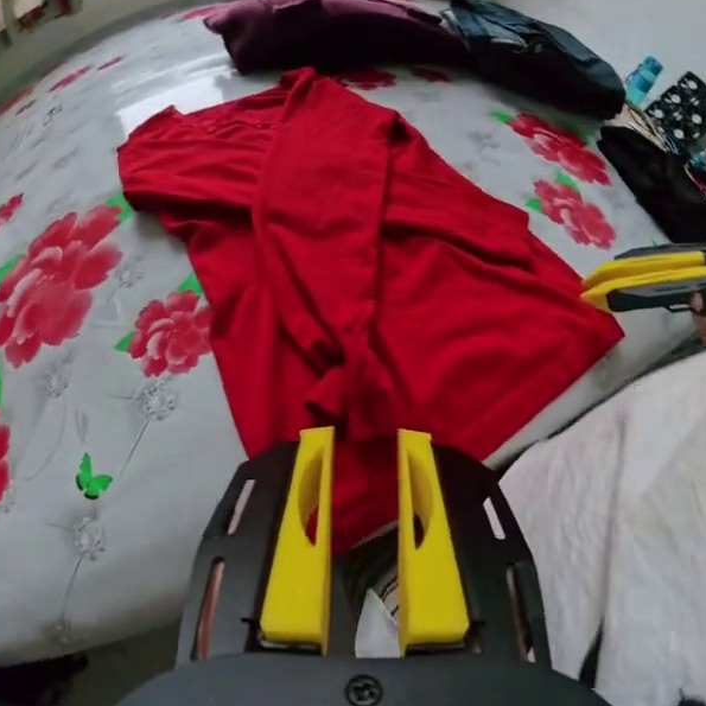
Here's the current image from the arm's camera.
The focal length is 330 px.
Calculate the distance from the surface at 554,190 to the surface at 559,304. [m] 0.23 meters
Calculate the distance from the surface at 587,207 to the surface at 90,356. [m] 0.64 meters
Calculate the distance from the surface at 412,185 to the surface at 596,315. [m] 0.24 meters
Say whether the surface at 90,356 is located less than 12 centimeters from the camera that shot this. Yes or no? no
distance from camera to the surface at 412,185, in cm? 35 centimeters
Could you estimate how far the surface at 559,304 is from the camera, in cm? 30 centimeters
